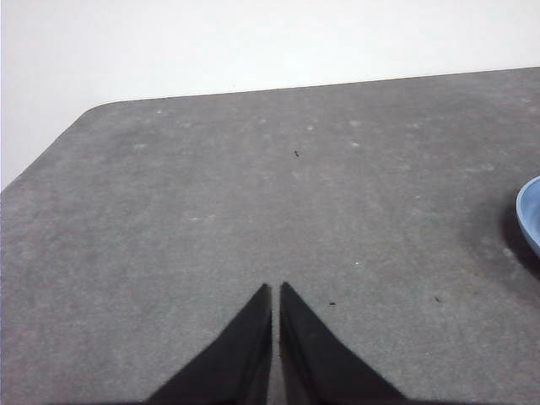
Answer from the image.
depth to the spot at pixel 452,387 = 21.5 centimeters
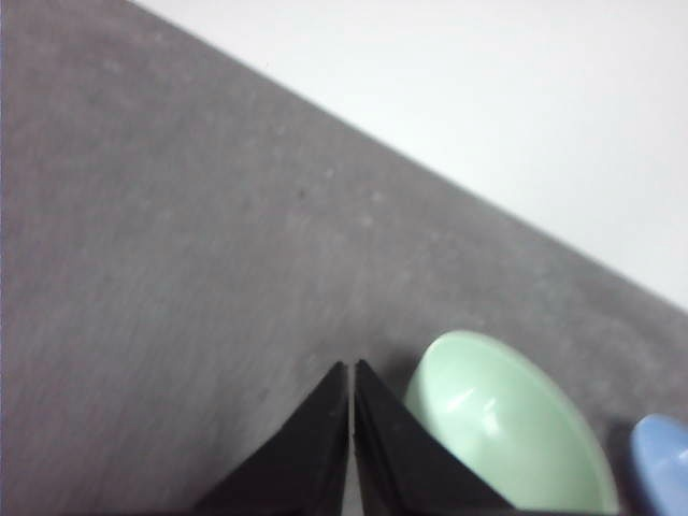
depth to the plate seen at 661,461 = 45.1 centimeters
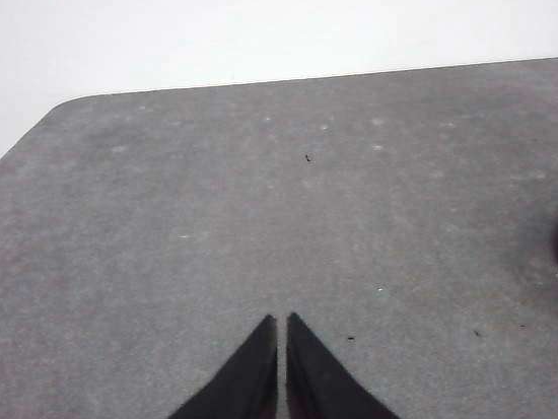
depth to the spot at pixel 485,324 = 27.2 centimeters
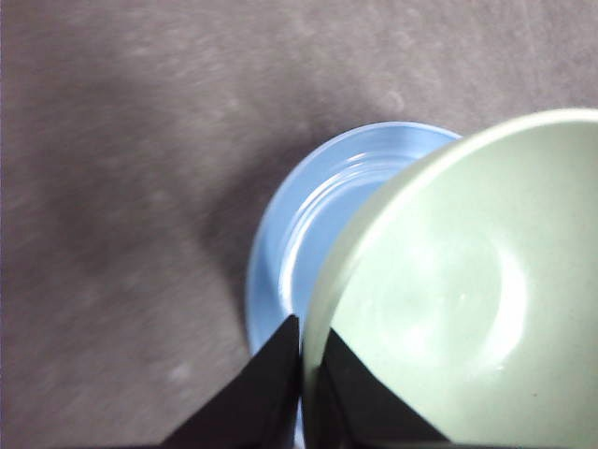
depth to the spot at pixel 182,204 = 23.2 centimeters
